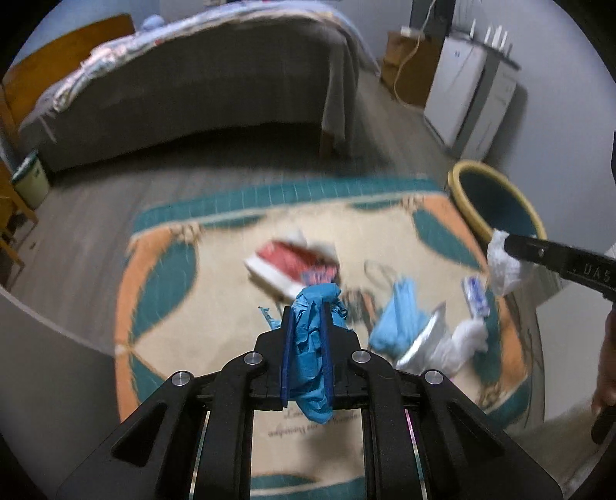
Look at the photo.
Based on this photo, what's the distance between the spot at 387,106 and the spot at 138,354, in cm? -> about 153.1 cm
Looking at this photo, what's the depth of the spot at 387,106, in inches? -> about 45.6 in
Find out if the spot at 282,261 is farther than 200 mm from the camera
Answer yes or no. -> yes
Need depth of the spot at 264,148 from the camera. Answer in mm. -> about 789 mm
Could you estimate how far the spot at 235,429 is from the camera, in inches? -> about 1.7 in
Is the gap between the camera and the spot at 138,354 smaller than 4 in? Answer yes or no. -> no
